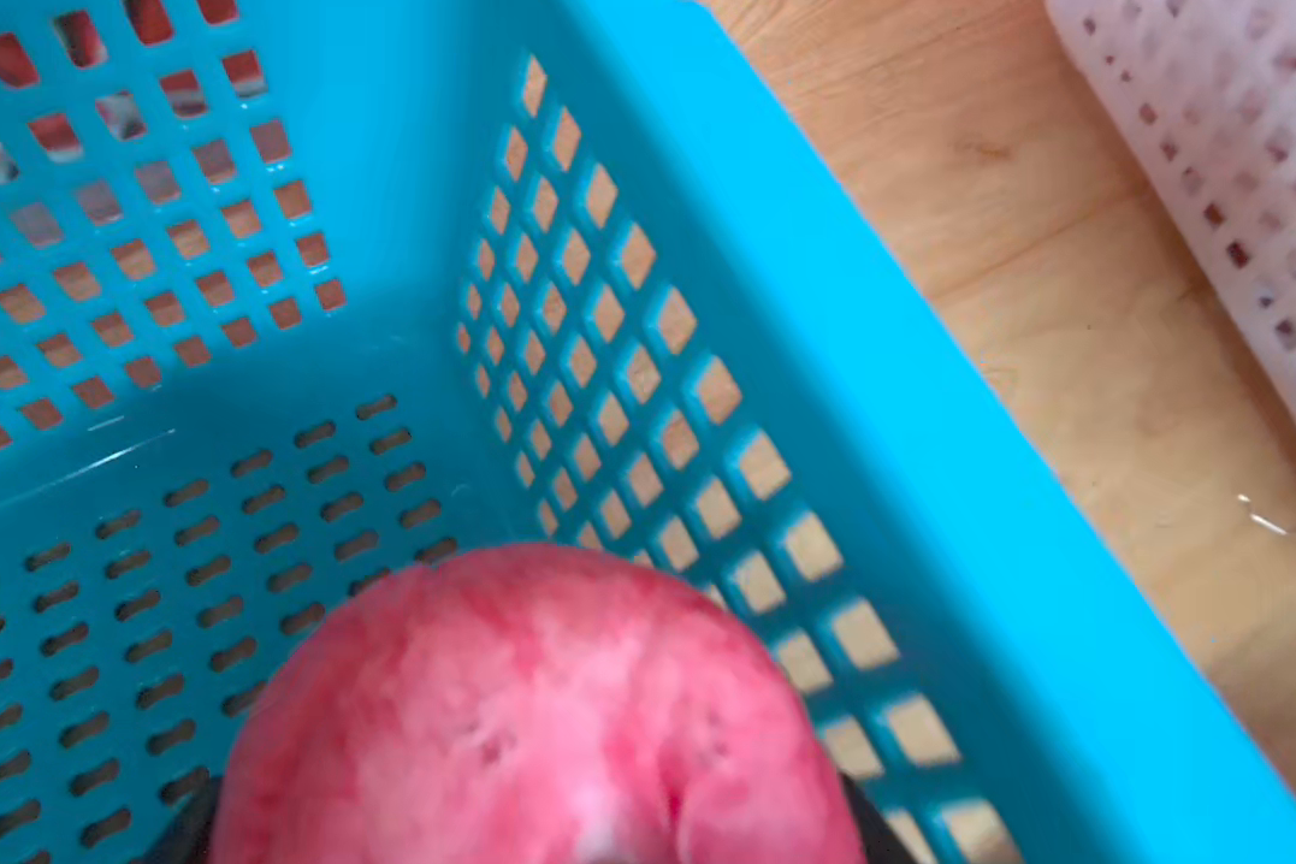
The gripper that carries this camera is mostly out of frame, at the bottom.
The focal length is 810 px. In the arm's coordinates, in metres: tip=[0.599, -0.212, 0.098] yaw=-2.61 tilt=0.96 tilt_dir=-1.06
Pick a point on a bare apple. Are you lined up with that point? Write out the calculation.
Bare apple: at (539, 783)
Spot straight below the gripper: (533, 816)
Offset right in the image ~ -0.001 m
Offset up in the image ~ 0.003 m
Image right, in the arm's axes = (cos(yaw), sin(yaw)) = (cos(-2.61), sin(-2.61)) = (-0.862, -0.507)
Image up, in the arm's axes = (-sin(yaw), cos(yaw)) = (0.507, -0.862)
Move = offset right * image right + offset up * image up = -0.001 * (-0.862, -0.507) + 0.003 * (0.507, -0.862) = (0.002, -0.002) m
Goal = tip + move = (0.599, -0.212) + (0.002, -0.002) = (0.601, -0.214) m
Length of the move = sqrt(0.002**2 + (-0.002)**2) = 0.003 m
Lined up (within 0.02 m)? 0.003 < 0.02, so yes
